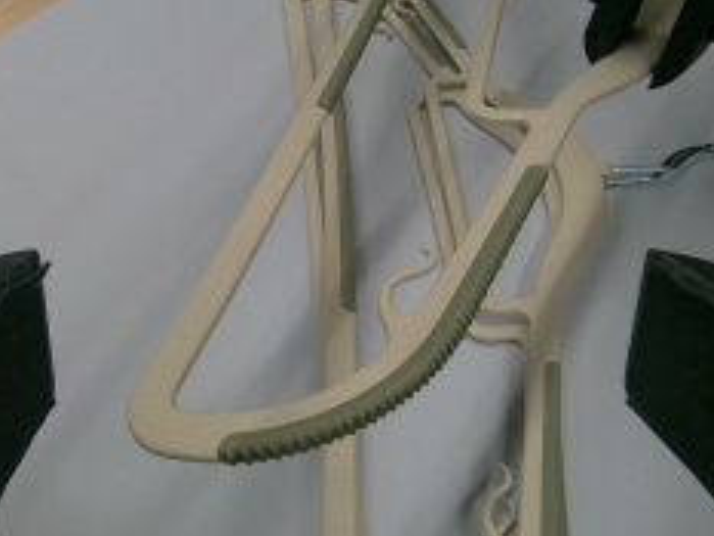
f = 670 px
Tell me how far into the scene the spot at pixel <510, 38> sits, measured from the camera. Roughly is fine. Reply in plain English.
The range from the camera to the spot at pixel <510, 38> is 39 centimetres.
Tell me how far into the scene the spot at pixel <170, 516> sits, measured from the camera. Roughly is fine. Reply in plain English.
The range from the camera to the spot at pixel <170, 516> is 23 centimetres.
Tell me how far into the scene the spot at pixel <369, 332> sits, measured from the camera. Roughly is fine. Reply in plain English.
The range from the camera to the spot at pixel <369, 332> is 27 centimetres.
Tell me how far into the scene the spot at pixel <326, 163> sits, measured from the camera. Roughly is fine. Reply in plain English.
The range from the camera to the spot at pixel <326, 163> is 32 centimetres.
